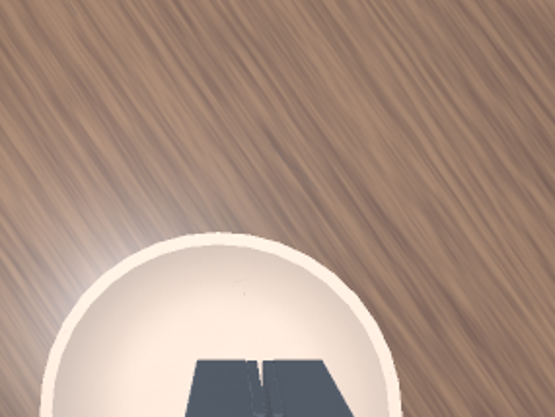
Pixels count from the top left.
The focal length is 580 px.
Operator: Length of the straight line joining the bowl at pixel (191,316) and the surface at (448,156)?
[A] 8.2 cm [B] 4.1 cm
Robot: [A] 8.2 cm
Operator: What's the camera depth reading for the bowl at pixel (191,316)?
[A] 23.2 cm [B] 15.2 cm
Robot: [B] 15.2 cm
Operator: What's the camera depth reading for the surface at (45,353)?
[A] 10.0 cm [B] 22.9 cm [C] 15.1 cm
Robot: [C] 15.1 cm
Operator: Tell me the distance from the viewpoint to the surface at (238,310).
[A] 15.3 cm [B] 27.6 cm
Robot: [A] 15.3 cm
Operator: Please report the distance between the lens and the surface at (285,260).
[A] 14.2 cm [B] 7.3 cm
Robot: [A] 14.2 cm
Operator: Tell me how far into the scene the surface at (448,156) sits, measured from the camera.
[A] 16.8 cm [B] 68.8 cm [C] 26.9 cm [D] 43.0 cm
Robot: [A] 16.8 cm
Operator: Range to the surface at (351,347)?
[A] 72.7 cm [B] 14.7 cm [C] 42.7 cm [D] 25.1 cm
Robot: [B] 14.7 cm
